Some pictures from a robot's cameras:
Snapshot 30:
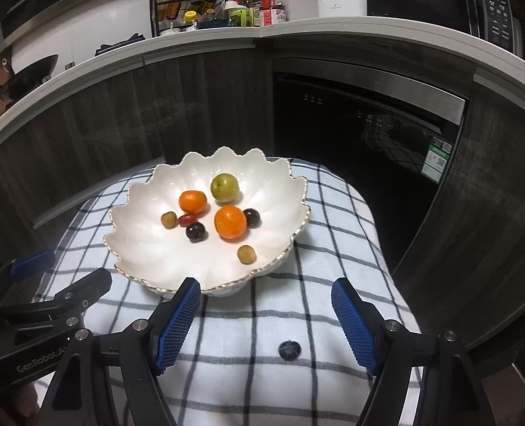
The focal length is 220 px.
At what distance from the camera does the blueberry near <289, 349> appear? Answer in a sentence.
It's about 182 millimeters away.

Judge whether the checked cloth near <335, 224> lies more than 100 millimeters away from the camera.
yep

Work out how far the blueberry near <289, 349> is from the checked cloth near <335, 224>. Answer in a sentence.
I get 198 millimeters.

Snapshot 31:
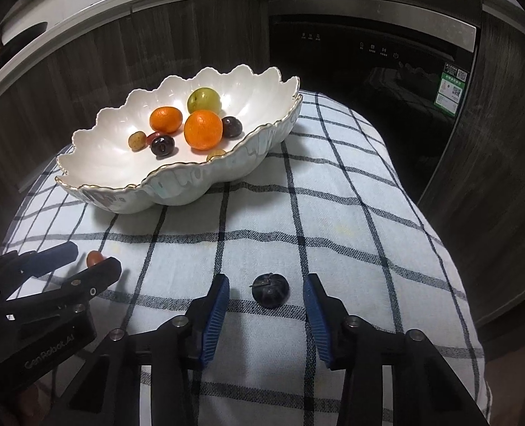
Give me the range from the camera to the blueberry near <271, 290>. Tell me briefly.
122 millimeters, roughly.

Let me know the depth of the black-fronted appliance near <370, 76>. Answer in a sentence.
I'd say 358 millimeters.

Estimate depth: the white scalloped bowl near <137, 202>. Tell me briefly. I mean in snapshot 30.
Close to 323 millimeters.

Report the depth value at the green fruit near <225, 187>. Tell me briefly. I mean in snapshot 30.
Roughly 340 millimeters from the viewpoint.

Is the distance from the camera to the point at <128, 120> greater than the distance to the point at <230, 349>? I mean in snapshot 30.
yep

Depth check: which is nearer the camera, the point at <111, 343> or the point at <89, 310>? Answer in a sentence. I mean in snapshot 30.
The point at <111, 343> is closer.

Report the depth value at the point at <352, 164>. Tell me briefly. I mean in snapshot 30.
534 millimeters from the camera.

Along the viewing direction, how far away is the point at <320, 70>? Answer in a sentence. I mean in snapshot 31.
The depth is 470 millimeters.

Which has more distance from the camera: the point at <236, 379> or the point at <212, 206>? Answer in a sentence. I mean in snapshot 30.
The point at <212, 206> sits farther back.

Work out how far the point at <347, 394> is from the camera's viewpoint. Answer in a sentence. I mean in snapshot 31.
It's about 39 millimeters away.

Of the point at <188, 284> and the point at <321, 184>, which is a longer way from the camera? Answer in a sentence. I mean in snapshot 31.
The point at <321, 184> is further.

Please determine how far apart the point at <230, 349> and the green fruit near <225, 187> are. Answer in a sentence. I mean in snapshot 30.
That's roughly 232 millimeters.

